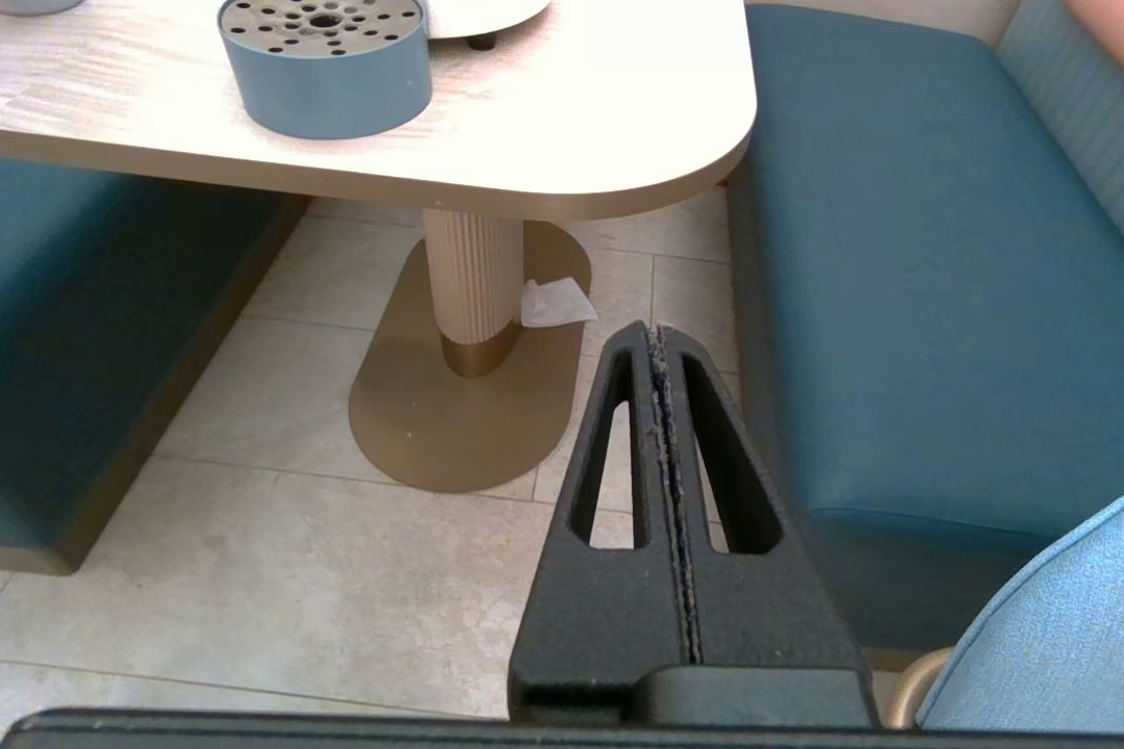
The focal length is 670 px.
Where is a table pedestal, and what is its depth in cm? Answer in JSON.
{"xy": [468, 376], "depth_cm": 118.2}
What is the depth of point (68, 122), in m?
0.40
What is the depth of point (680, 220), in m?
1.51
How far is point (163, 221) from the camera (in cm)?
94.5
